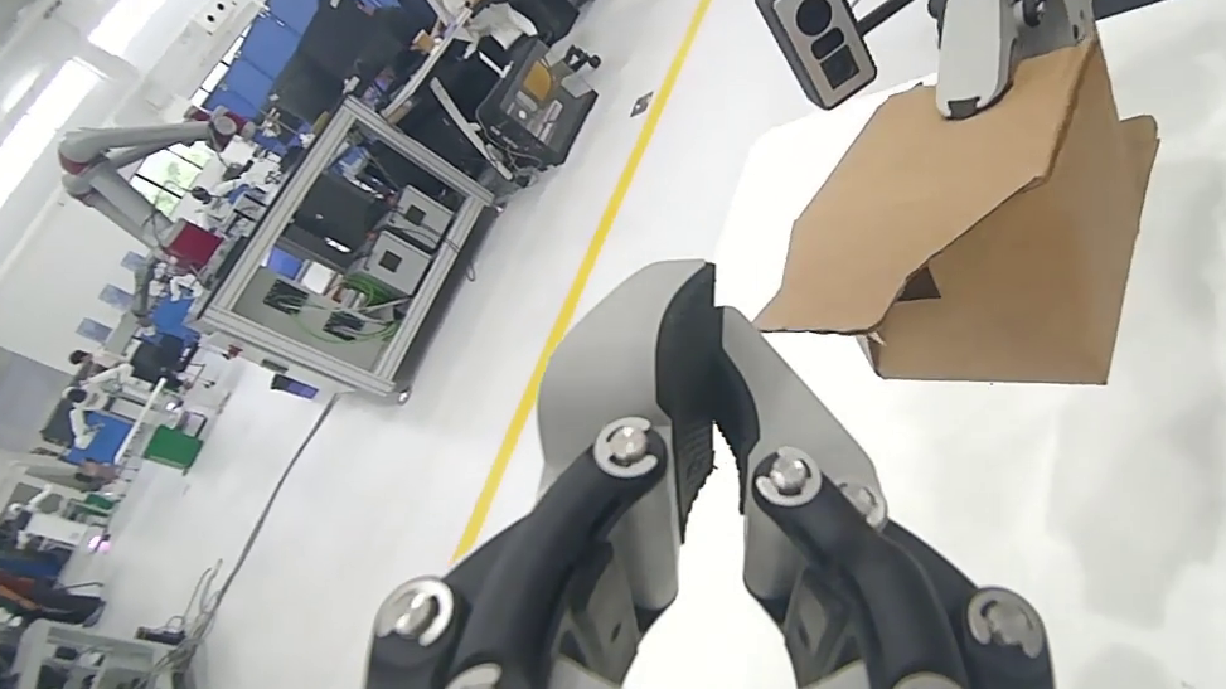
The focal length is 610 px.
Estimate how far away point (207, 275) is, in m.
2.648
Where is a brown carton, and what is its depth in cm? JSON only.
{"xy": [1009, 193], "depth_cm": 15.2}
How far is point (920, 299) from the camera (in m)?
0.208
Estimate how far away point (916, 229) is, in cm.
16.4
